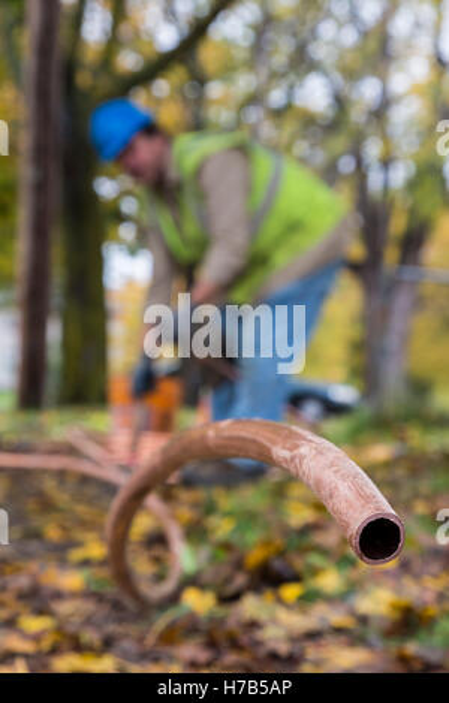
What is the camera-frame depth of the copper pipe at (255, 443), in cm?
109.4
